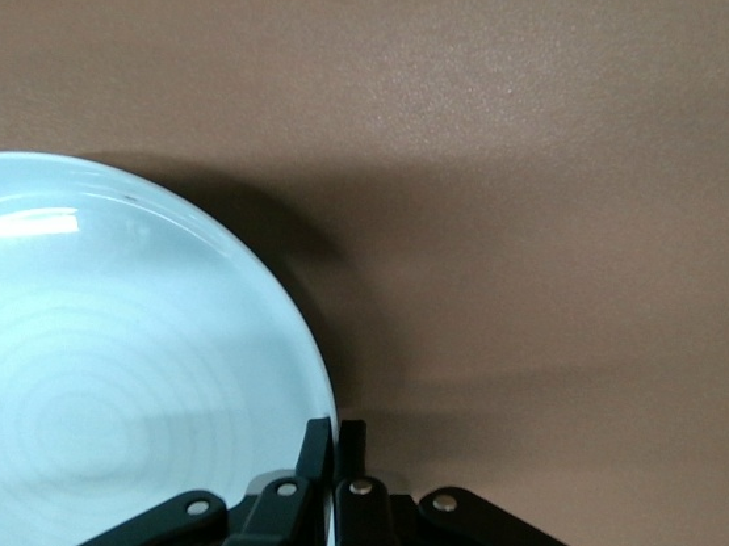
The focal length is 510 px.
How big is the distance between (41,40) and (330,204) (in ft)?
0.315

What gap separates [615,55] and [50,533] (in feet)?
0.800

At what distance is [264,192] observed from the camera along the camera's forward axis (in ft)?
0.508

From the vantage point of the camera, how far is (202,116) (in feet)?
0.490

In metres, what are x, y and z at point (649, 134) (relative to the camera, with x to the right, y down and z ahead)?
(0.083, -0.040, 0.145)

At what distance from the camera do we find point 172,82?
5.80 inches

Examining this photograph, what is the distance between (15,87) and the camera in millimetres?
149

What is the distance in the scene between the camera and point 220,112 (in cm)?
14.9

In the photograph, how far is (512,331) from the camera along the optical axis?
0.527 feet

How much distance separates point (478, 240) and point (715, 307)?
0.254 feet

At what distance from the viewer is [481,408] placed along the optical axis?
0.167 metres

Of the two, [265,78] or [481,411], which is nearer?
[265,78]

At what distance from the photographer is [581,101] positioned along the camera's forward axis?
14.4cm

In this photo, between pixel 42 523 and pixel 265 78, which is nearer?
pixel 265 78

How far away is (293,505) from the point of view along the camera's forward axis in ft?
0.367

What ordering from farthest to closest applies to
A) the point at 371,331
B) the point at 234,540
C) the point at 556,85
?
the point at 371,331, the point at 556,85, the point at 234,540

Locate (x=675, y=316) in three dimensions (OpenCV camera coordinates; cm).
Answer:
(9.8, 1.4, 15.7)

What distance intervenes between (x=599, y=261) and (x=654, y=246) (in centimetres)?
1.7

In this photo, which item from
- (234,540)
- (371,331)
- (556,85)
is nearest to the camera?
(234,540)

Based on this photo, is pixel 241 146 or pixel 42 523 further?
pixel 42 523

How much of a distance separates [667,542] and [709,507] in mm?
19

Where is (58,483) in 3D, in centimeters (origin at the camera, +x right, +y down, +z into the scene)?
(-10.8, 7.4, 18.0)

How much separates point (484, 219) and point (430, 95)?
40 millimetres
